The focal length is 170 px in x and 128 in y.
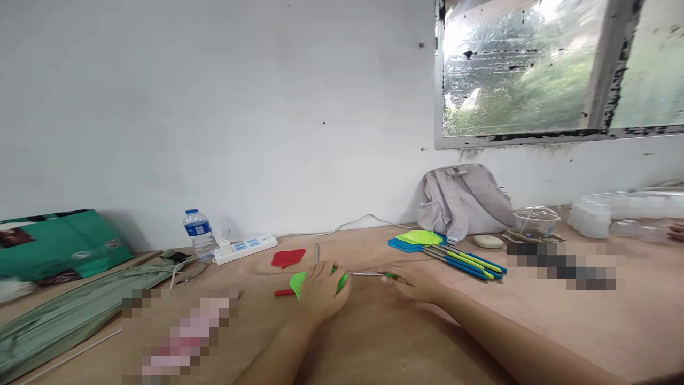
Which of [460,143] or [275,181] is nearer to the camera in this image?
[275,181]

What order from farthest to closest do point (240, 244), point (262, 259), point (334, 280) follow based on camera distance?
point (240, 244)
point (262, 259)
point (334, 280)

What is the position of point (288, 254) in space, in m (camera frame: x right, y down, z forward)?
(-0.202, 0.275, 0.587)

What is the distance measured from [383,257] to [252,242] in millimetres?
498

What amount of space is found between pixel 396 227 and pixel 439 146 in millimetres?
524

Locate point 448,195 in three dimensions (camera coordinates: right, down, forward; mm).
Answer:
(398, 7, 667)

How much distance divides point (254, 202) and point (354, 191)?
42.4 cm

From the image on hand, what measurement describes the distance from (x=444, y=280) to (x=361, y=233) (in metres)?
0.359

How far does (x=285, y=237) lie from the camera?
734 mm

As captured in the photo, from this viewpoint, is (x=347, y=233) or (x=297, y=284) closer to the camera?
(x=297, y=284)

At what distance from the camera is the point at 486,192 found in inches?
25.92

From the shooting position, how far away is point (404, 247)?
0.576 m

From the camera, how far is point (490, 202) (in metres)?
0.655

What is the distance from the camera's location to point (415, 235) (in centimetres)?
63.6

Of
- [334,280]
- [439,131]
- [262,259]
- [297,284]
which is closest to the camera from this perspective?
[334,280]

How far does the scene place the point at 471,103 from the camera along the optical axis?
6.647 meters

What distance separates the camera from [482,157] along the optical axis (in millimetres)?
803

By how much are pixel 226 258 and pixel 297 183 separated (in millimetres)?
420

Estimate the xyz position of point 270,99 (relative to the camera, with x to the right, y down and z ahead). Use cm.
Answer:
(-27.7, -45.1, 61.5)

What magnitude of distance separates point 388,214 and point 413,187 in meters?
0.194

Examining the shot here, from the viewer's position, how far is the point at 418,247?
56.3 cm

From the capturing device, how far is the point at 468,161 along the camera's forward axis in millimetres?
801

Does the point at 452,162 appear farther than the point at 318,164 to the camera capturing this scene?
Yes
